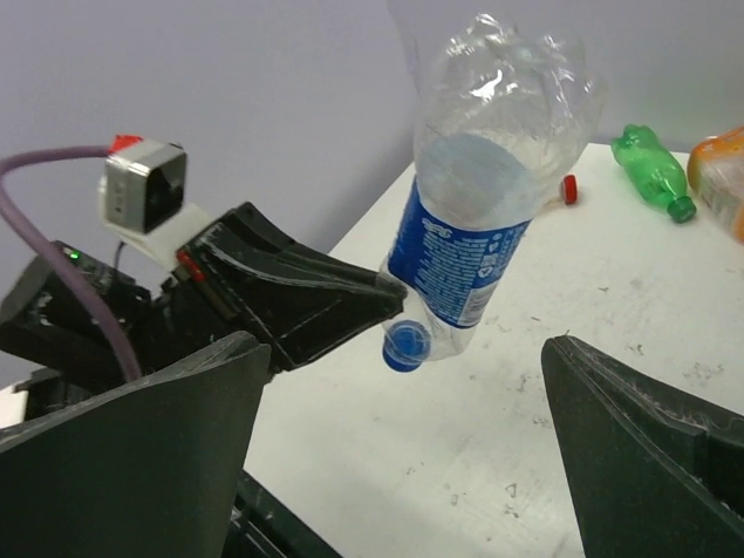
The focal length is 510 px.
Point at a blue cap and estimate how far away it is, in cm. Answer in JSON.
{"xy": [407, 337], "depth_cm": 30.9}
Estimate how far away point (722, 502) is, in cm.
6.5
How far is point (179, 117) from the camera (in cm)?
66.5
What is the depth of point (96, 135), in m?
0.60
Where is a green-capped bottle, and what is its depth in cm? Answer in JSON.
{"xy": [655, 172], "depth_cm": 66.9}
